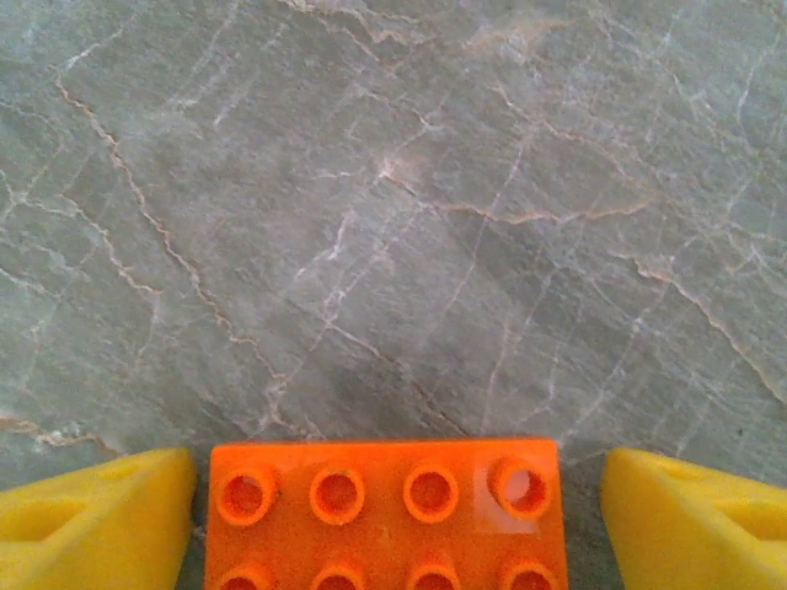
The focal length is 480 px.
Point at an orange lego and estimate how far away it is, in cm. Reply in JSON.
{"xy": [440, 515], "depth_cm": 8.1}
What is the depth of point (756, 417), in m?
0.098
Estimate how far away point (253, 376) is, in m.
0.099
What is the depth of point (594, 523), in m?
0.094
